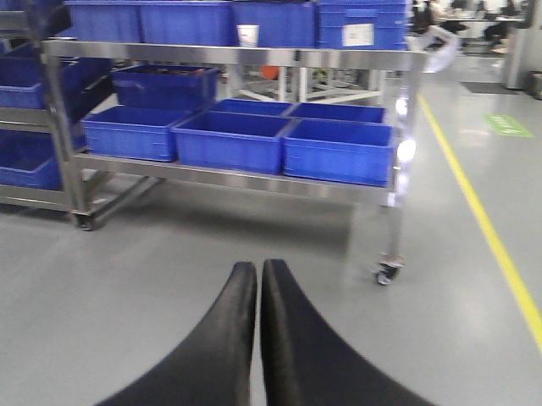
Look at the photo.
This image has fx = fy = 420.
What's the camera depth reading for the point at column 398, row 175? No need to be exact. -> Close to 1.5 meters.
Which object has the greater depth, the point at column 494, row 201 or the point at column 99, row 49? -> The point at column 494, row 201 is the more distant one.
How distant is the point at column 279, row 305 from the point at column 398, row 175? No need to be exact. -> Around 1.5 meters, point to point.
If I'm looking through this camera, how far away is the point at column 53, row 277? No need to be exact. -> I'd say 1.7 meters.
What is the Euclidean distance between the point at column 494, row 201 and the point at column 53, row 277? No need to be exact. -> That's roughly 2.3 meters.
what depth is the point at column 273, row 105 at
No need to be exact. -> Somewhere near 2.0 meters.
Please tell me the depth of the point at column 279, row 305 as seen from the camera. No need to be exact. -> Depth: 0.1 meters.
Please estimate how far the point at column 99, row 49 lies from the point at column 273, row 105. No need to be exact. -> 0.8 meters
